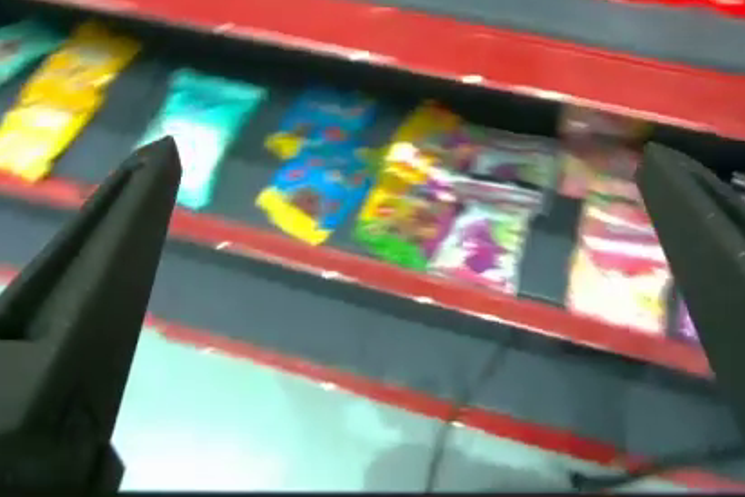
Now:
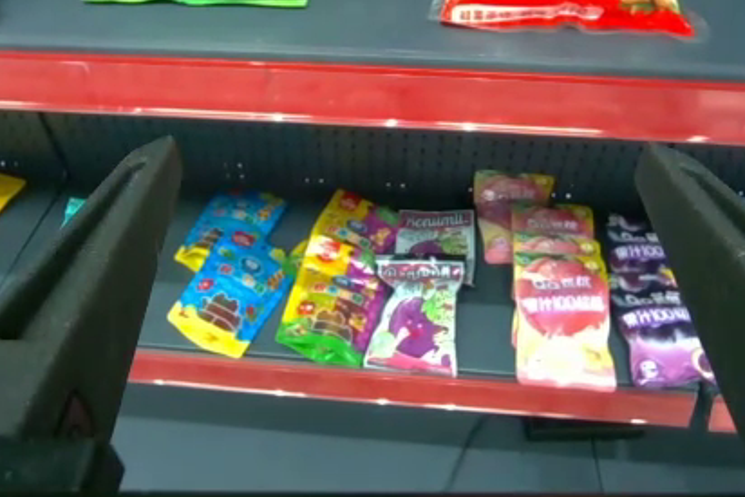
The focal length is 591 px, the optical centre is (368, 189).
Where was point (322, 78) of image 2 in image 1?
[440, 35]
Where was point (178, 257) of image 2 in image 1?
[268, 144]
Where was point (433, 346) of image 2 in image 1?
[493, 265]
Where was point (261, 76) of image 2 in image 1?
[382, 25]
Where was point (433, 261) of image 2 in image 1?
[510, 185]
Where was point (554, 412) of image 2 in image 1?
[592, 342]
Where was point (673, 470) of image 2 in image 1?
[696, 403]
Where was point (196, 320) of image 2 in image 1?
[281, 206]
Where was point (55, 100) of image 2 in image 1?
[190, 17]
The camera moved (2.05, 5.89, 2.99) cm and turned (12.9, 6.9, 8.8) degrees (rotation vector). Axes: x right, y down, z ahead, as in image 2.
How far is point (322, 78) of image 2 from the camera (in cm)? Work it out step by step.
Match in image 1: (440, 35)
Lens distortion: small
Corrected for the turn = (440, 35) rotated by (-12.9, -6.9, -8.8) degrees = (354, 168)
Parallax in y = 168 - 78 = 90 px
Pixels from centre = 168 - 189 = -21 px
Depth = (focal length * move down - pixels from centre * move ahead) / parallax = (591 * 5.89 - (-21) * 2.99) / 90 = (3480.99 - (-62.79)) / 90 = 3543.78 / 90 = 39.4 cm
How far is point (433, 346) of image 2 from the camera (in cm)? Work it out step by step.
Match in image 1: (493, 265)
Lens distortion: small
Corrected for the turn = (493, 265) rotated by (-12.9, -6.9, -8.8) degrees = (446, 388)
Parallax in y = 388 - 346 = 42 px
Pixels from centre = 388 - 189 = 199 px
Depth = (focal length * move down - pixels from centre * move ahead) / parallax = (591 * 5.89 - 199 * 2.99) / 42 = (3480.99 - 595.01) / 42 = 2885.98 / 42 = 68.7 cm
